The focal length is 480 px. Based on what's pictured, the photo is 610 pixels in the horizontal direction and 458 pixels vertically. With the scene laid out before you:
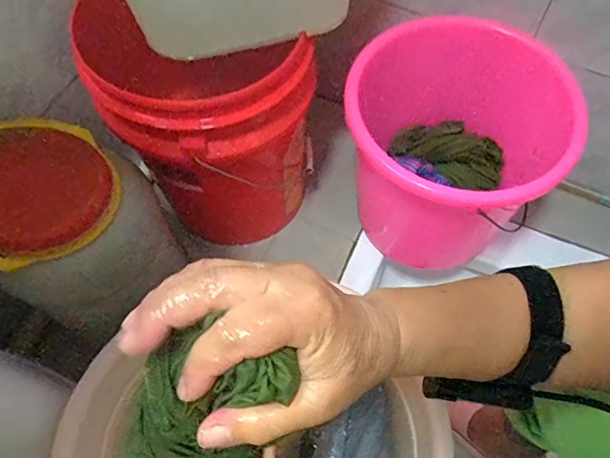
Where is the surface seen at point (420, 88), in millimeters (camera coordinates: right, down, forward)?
(205, -238, 857)

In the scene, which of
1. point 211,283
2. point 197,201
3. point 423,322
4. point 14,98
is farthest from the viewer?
point 197,201

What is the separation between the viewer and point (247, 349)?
0.700ft

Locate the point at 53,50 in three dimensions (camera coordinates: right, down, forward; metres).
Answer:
(-0.340, -0.237, 0.730)

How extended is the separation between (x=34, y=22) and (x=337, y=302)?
2.141 feet

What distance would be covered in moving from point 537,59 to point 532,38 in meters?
0.049

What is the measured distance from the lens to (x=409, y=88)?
0.868 m

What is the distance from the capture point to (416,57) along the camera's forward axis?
823mm

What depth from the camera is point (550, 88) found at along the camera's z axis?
735 millimetres

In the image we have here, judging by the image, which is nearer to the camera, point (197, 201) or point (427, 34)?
point (427, 34)

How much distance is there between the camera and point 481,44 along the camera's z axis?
75.0 centimetres

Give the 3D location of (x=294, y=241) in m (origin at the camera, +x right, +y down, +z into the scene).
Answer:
(-0.016, 0.029, 0.930)

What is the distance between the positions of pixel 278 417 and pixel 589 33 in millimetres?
772

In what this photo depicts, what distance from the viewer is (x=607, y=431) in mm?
327

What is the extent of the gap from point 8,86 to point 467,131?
701mm

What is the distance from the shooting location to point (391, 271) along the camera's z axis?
3.305 feet

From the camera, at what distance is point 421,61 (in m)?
0.822

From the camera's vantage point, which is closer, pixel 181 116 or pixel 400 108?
pixel 181 116

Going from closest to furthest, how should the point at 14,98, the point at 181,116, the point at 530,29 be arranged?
the point at 181,116 < the point at 14,98 < the point at 530,29

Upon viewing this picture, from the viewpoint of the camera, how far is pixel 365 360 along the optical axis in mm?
243

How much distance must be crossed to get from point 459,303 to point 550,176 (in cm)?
43.5

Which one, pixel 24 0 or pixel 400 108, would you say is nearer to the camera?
pixel 24 0

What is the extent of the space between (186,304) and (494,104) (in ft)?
2.407
